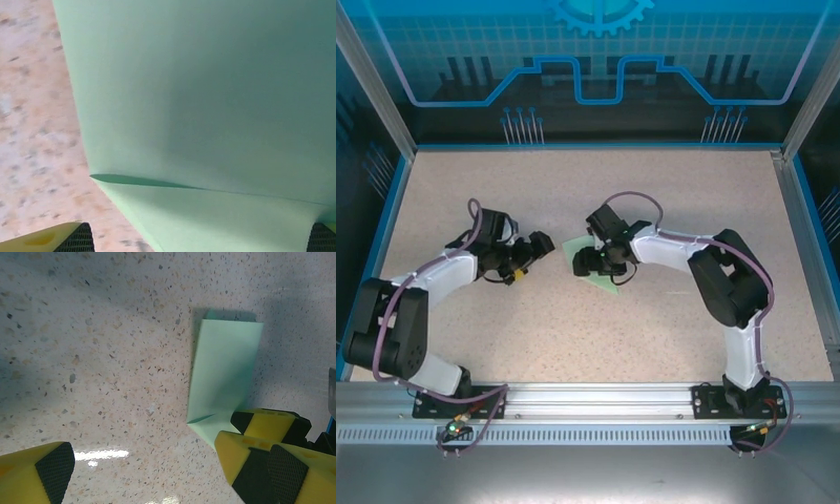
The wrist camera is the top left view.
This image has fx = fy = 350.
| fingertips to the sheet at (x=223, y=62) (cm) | 4.8 |
